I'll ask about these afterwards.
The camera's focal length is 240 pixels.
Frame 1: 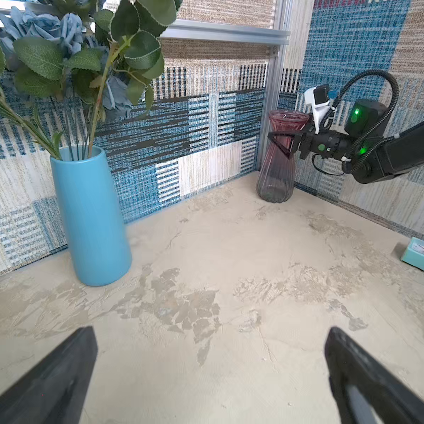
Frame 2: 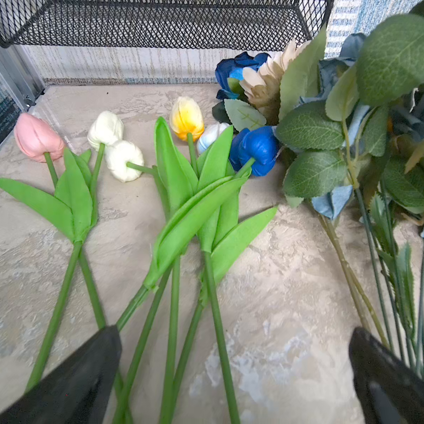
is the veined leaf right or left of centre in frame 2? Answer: right
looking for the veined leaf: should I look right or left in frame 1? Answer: left
